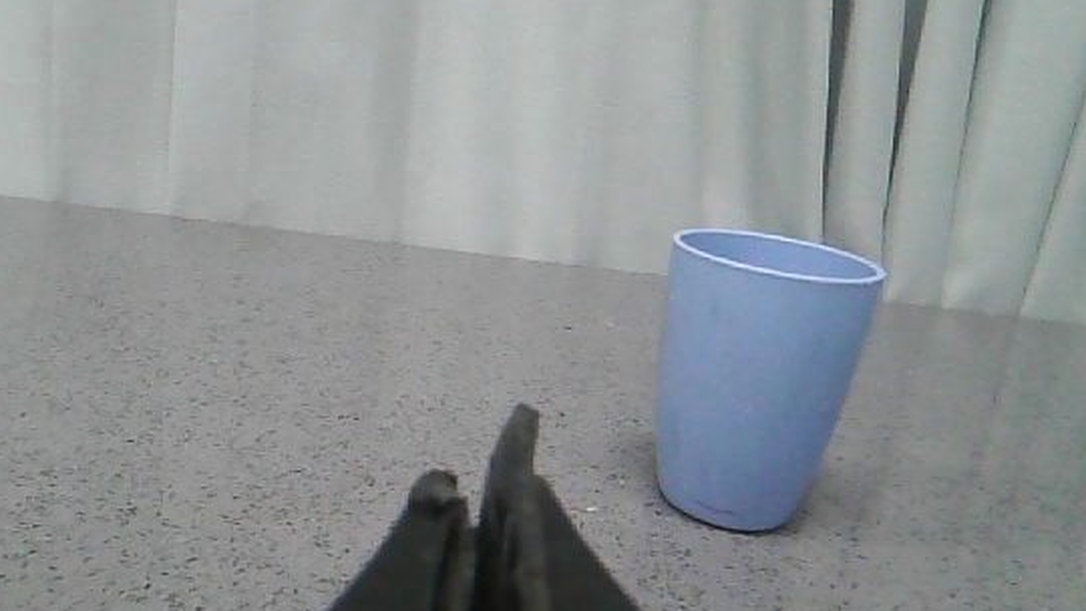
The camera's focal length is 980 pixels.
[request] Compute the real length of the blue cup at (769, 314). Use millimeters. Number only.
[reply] 121
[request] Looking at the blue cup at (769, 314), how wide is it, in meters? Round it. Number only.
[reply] 0.07
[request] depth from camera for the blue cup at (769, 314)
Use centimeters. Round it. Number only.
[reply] 34
